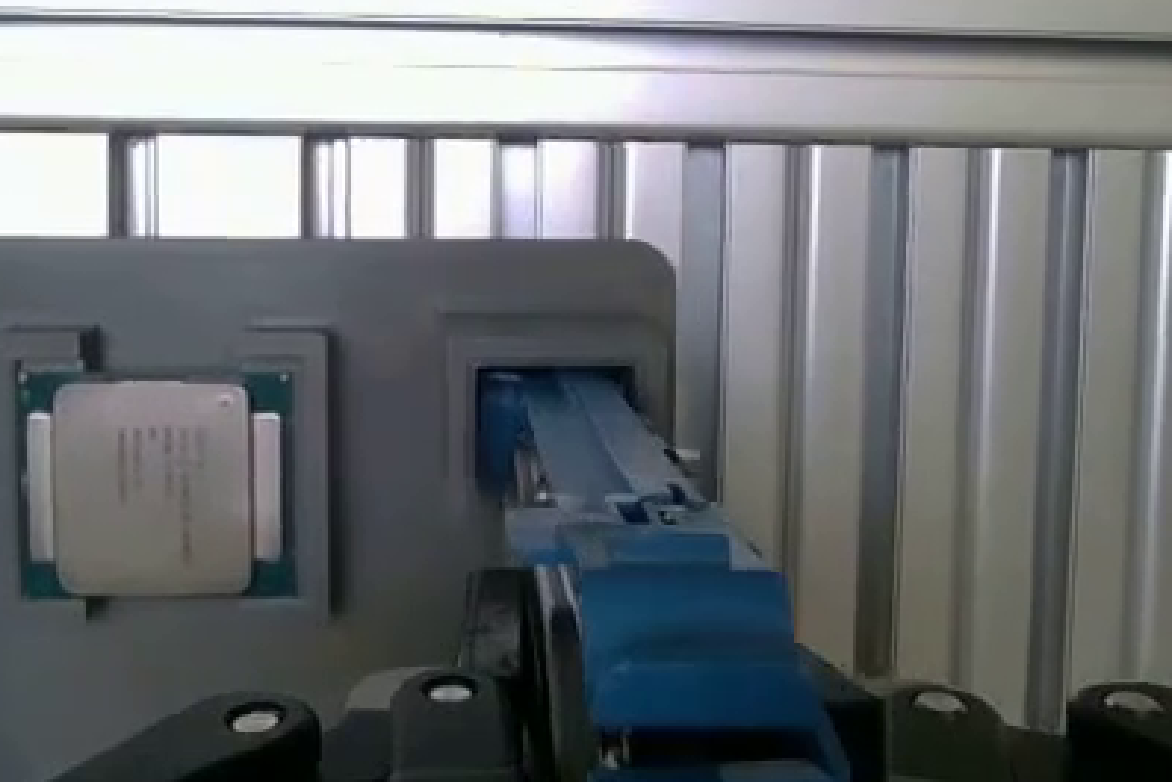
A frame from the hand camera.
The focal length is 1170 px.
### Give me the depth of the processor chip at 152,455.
223 mm.

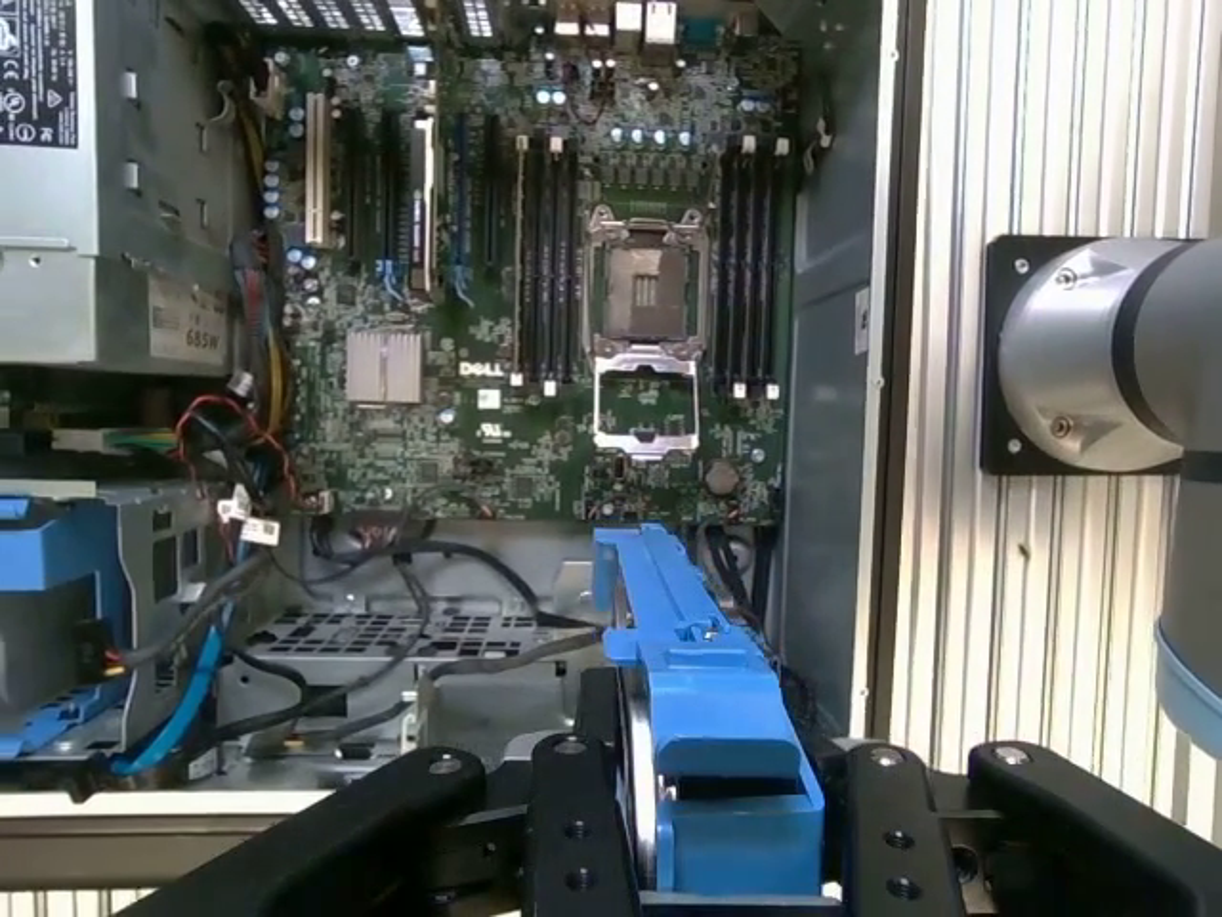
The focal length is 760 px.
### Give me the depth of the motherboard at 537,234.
461 mm.

